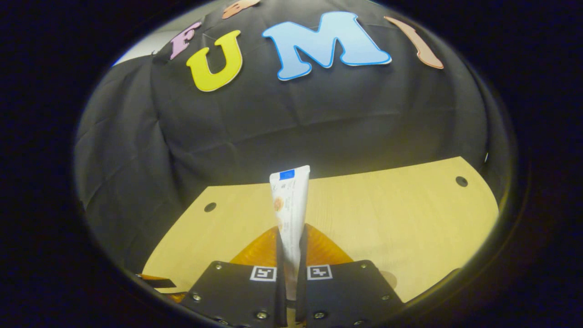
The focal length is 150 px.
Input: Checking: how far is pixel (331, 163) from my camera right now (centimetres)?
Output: 47.9
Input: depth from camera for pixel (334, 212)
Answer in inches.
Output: 12.7
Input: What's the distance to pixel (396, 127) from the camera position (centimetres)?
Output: 34.8
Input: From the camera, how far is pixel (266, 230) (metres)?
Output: 0.321
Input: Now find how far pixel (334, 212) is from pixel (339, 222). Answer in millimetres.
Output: 39
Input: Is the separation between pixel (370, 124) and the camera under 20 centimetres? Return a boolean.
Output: False
